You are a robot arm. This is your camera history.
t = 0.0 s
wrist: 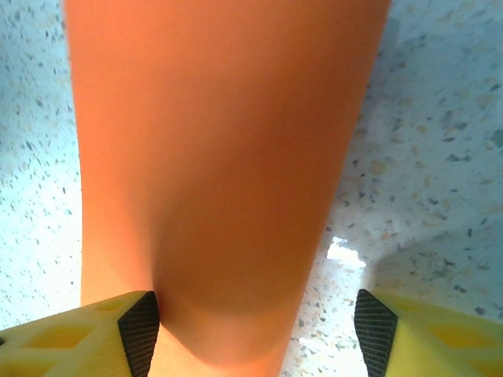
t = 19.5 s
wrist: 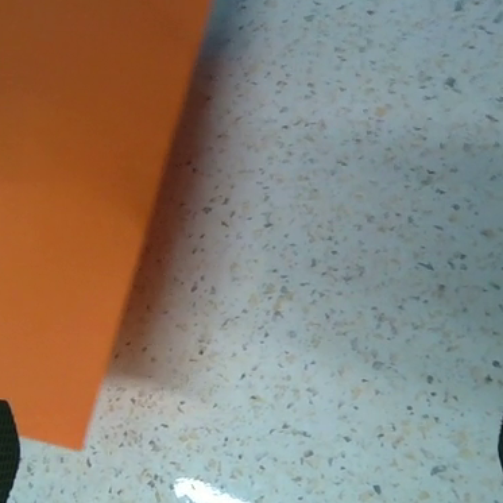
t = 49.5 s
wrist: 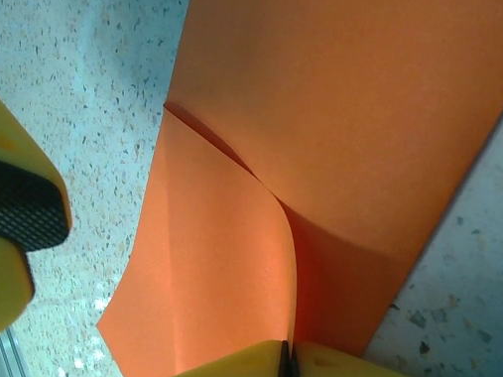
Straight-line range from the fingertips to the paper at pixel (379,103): 6.2 cm.
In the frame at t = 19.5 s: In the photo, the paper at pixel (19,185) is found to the left of the gripper.
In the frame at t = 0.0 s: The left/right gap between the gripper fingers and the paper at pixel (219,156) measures 1.1 cm to the left.
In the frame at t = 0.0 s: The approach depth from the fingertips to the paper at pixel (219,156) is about 1.7 cm.
